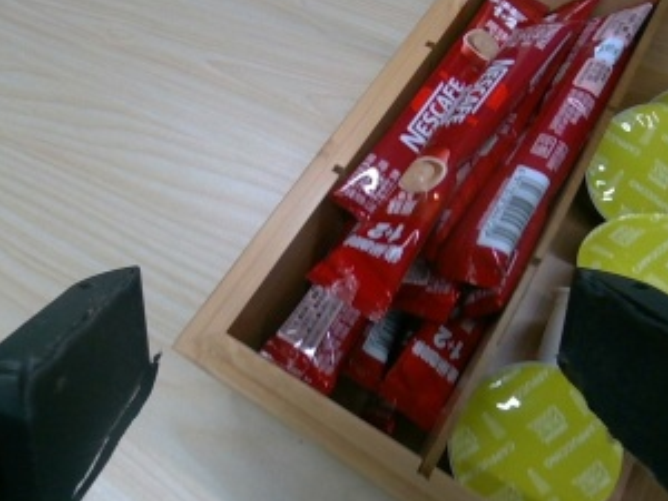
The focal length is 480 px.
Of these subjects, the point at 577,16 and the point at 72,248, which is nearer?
the point at 577,16

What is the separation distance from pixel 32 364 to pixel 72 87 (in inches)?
11.83

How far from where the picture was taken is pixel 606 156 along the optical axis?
200mm

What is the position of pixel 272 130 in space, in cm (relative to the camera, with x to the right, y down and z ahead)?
(-3.5, -6.8, 27.5)

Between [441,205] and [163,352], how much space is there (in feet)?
0.47

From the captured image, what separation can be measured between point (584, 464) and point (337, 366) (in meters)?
0.08

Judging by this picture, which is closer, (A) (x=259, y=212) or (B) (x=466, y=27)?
(B) (x=466, y=27)

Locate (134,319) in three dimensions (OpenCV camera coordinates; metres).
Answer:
(-0.036, 0.012, 0.084)

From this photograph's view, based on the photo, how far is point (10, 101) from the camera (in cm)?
30.0

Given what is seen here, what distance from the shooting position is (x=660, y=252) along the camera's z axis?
0.18 m

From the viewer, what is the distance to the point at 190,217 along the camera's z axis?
25.1cm

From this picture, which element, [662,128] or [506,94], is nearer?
[506,94]

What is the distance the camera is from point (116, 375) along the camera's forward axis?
3.09 inches

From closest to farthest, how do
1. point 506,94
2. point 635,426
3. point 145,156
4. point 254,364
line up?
point 635,426 < point 254,364 < point 506,94 < point 145,156

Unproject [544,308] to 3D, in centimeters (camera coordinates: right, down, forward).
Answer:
(9.2, 2.5, 21.5)

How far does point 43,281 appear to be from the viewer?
0.24 metres

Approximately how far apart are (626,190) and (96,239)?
0.25 meters

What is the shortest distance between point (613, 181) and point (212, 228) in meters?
0.18

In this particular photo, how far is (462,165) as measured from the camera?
0.16m

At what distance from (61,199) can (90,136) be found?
0.04 metres

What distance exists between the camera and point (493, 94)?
173 millimetres

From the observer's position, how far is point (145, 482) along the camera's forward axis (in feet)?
0.64

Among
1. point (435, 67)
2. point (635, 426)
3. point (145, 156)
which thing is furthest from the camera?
point (145, 156)
